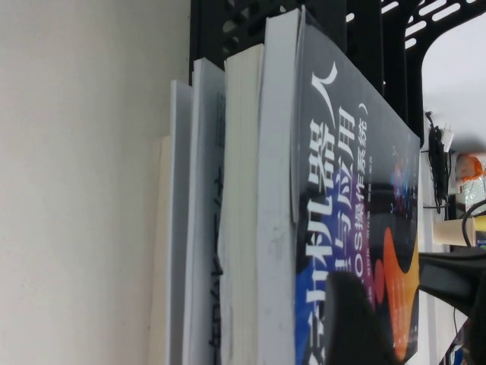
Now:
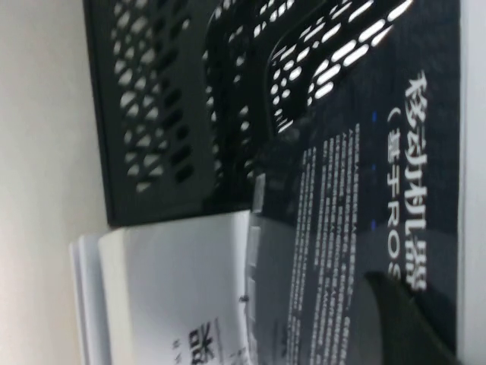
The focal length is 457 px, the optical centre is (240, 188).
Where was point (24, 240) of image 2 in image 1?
[114, 100]
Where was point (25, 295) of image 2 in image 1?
[107, 161]
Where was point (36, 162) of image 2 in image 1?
[136, 22]
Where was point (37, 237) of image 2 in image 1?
[127, 102]
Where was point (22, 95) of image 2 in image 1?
out of view
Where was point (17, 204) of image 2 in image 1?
[113, 57]
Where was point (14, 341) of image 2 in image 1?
[89, 208]
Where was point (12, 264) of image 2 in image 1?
[99, 120]
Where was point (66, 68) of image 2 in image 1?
out of view
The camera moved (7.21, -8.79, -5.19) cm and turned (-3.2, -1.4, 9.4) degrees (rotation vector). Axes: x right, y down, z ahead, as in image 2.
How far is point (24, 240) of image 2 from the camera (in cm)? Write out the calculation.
Match in image 1: (114, 100)
Lens distortion: small
Corrected for the turn = (114, 100) rotated by (3.2, 1.4, -9.4) degrees = (110, 95)
Shift in y = 95 − 240 = -145 px
Pixels from centre = 95 − 188 = -93 px
Depth = (focal length × move down − pixels from centre × move ahead) ÷ shift = (457 × (-8.79) − (-93) × (-5.19)) ÷ (-145) = (-4017.03 − 482.67) ÷ (-145) = -4499.7 ÷ (-145) = 31.0 cm
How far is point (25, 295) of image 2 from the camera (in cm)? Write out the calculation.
Match in image 1: (107, 161)
Lens distortion: small
Corrected for the turn = (107, 161) rotated by (3.2, 1.4, -9.4) degrees = (114, 157)
Shift in y = 157 − 295 = -138 px
Pixels from centre = 157 − 188 = -31 px
Depth = (focal length × move down − pixels from centre × move ahead) ÷ shift = (457 × (-8.79) − (-31) × (-5.19)) ÷ (-138) = (-4017.03 − 160.89) ÷ (-138) = -4177.92 ÷ (-138) = 30.3 cm
